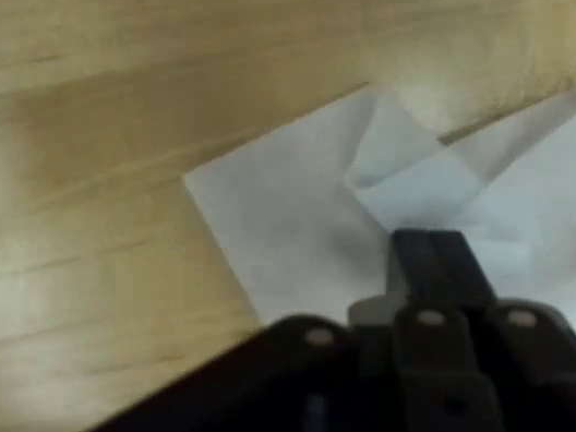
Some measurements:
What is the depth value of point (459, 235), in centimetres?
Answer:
About 16.4 cm.
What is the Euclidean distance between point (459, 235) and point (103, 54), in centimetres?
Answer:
About 8.4 cm.
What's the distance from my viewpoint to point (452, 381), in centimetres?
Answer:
The camera is 10.4 cm from point (452, 381).
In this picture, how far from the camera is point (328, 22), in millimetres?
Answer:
Depth: 171 mm.
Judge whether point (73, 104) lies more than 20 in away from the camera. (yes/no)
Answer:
No.
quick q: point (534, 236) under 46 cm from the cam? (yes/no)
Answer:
Yes.
